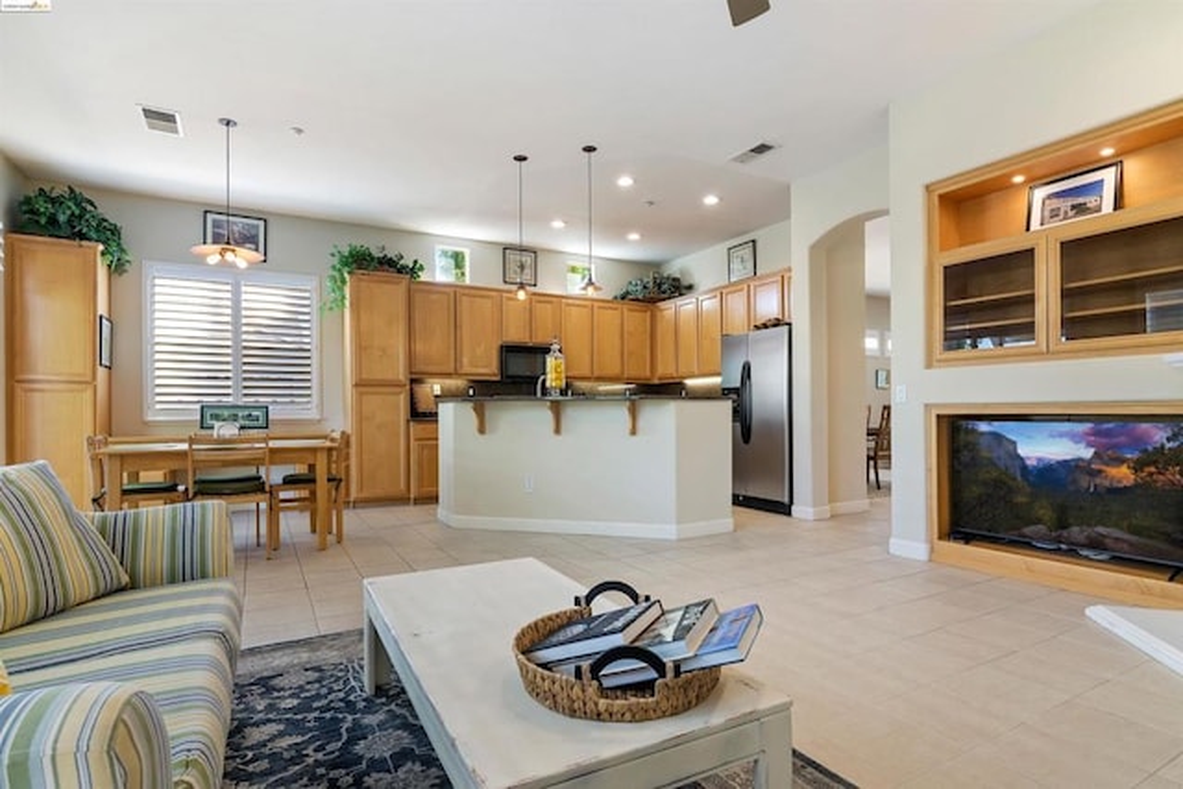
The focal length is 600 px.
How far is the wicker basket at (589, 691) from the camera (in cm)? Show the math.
Edges: (518, 630), (692, 709)
Actual span ~ 34.0 cm
Span in pixels = sqrt((692 - 518)**2 + (709 - 630)**2) = 191 px
Depth = focal length * actual span / span in pixels = 600 * 34.0 / 191 = 106.8 cm
